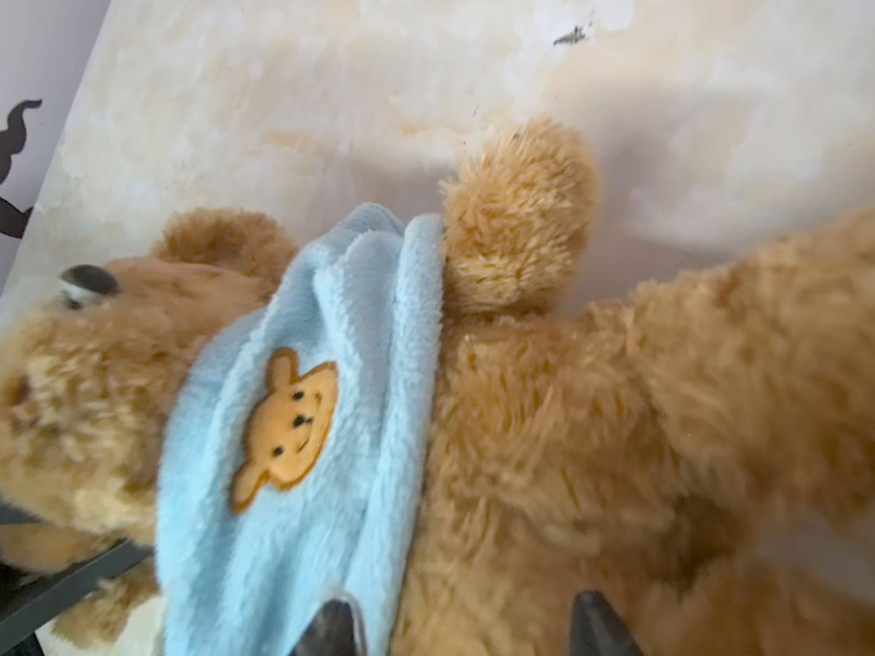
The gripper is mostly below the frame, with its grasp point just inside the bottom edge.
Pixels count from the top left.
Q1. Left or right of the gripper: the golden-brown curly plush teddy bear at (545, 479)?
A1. Right.

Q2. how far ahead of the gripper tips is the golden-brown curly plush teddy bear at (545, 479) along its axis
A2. Something like 3.0 centimeters.

